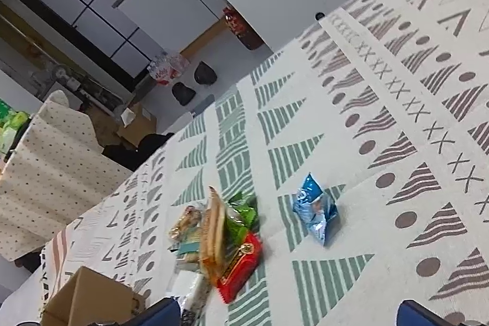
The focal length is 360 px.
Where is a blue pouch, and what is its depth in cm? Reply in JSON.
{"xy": [315, 208], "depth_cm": 30.6}
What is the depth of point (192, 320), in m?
0.346
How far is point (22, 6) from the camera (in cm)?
219.1
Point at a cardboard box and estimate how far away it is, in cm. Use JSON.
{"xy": [89, 298], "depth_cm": 35.4}
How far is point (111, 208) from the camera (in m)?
0.701
